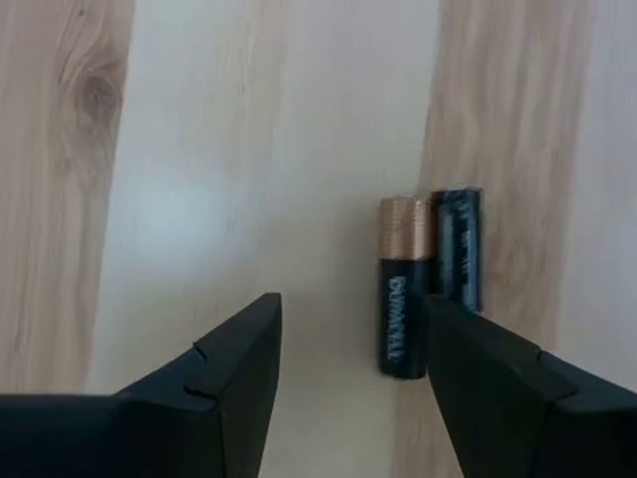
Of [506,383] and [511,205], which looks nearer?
[506,383]

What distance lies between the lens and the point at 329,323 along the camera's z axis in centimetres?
12.0

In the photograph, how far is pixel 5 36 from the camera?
0.370ft

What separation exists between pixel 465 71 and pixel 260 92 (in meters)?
0.058

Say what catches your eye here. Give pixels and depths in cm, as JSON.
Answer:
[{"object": "copper-topped battery", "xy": [402, 304], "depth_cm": 11.2}, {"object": "darker battery", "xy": [458, 250], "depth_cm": 11.2}]

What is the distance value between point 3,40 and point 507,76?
0.139m

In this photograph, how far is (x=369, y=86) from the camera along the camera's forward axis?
0.394 feet

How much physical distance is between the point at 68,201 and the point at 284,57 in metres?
0.070

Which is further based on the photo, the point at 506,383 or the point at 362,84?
the point at 362,84

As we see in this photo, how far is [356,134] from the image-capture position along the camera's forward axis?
12.0 centimetres

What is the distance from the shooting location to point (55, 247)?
0.114 metres

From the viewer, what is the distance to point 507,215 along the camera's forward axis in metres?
0.123

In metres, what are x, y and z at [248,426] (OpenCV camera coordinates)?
(-0.013, 0.034, 0.077)

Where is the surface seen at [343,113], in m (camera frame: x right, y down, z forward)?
(0.007, -0.035, 0.120)

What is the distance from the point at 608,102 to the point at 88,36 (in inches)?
5.82

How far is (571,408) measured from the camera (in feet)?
0.183

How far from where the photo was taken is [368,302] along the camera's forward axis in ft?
0.396
